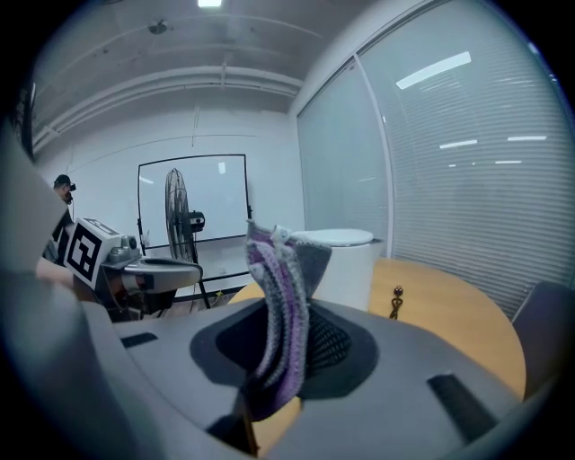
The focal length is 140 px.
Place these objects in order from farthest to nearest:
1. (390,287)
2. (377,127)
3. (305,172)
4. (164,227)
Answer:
(305,172)
(164,227)
(377,127)
(390,287)

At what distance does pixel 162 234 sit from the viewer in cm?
110.1

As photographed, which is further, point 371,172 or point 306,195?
point 306,195

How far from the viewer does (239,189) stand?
138.2 cm

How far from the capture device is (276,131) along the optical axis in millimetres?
1732

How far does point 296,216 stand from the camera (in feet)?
5.90

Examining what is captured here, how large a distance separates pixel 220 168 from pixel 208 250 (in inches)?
38.80

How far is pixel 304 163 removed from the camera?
1599mm

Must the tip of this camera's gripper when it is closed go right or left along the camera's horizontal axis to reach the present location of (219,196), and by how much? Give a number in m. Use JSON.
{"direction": "left", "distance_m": 0.715}

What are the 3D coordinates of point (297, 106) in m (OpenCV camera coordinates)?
(0.126, -1.691, 1.485)

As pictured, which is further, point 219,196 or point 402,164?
point 219,196

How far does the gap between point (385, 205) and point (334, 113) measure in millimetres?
956

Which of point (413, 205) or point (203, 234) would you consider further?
point (203, 234)

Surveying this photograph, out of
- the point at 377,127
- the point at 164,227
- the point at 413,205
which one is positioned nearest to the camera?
the point at 413,205

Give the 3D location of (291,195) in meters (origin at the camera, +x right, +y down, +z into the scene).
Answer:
(0.039, -0.460, 1.795)

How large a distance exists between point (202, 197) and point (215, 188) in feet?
0.53

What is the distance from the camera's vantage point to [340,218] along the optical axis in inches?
46.49

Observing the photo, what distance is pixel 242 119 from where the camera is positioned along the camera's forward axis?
5.094 feet

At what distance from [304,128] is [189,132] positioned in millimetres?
1504

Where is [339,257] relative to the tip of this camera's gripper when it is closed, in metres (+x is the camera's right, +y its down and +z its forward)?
(0.088, -0.008, 0.102)

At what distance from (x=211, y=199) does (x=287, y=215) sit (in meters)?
0.96

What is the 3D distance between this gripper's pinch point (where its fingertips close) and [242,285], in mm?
1937

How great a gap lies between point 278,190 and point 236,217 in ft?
2.27

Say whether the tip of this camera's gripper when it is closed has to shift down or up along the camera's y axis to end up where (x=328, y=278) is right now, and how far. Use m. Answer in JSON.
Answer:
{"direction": "down", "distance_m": 0.030}

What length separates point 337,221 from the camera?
3.990 ft

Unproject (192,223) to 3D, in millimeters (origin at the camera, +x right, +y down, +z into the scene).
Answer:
(-707, -46, 880)

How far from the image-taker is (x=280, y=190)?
70.12 inches
